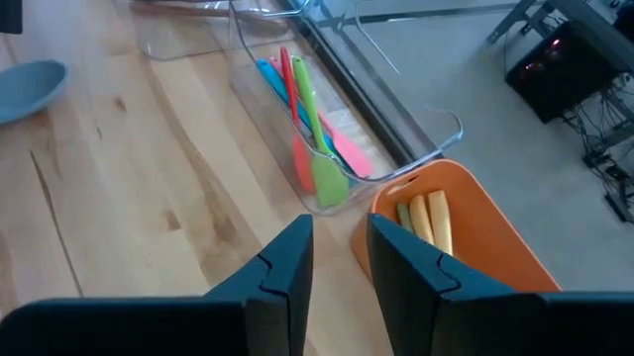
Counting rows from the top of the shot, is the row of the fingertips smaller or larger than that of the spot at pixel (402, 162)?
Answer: larger
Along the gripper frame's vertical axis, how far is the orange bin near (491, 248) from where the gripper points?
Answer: 0.140 m down
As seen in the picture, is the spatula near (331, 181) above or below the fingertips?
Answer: above
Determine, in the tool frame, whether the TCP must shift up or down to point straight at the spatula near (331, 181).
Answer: down
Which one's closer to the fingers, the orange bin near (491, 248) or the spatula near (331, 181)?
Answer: spatula
